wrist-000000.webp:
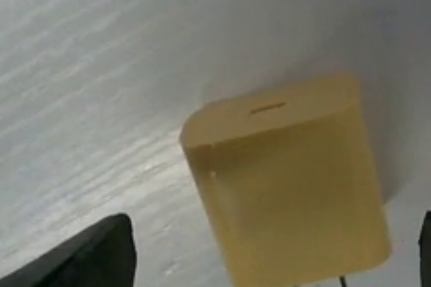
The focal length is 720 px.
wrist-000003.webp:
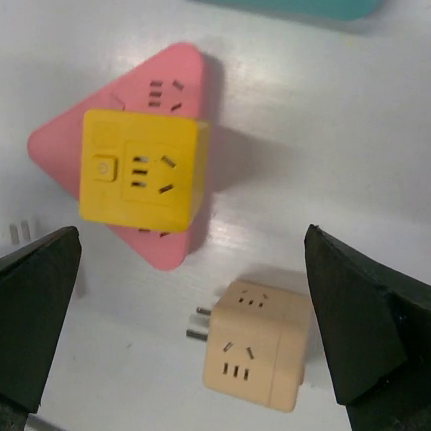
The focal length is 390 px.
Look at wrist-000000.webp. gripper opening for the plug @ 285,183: 4.1 cm
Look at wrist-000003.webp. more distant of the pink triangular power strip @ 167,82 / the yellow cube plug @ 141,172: The pink triangular power strip
